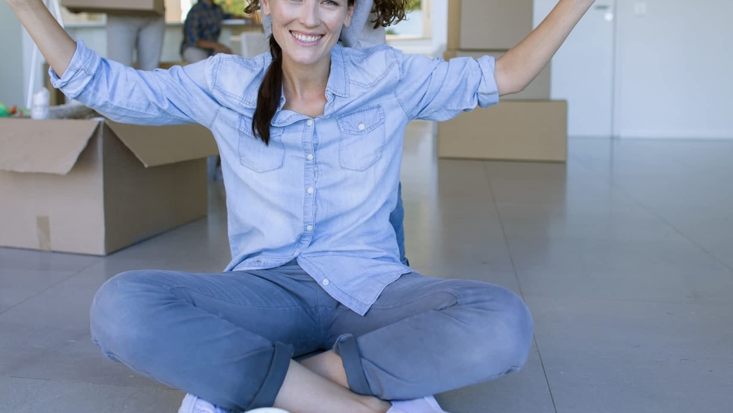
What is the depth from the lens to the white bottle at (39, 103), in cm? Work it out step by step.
Opposite edges: (43, 86), (40, 119)
Real span across the line of sight ≈ 10.6 cm
Apparent span = √((43 − 40)² + (119 − 86)²) = 33 px
Focal length ≈ 640 px
Depth = focal length × real span / apparent span = 640 × 10.6 / 33 = 205.6 cm
